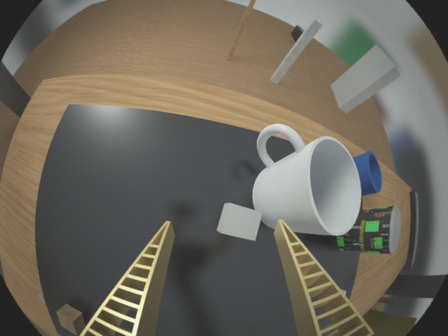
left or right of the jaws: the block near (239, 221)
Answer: right
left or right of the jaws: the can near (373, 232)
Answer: right
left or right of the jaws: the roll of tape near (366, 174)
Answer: right
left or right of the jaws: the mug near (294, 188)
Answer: right
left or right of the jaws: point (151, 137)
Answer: left
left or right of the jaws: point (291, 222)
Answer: right
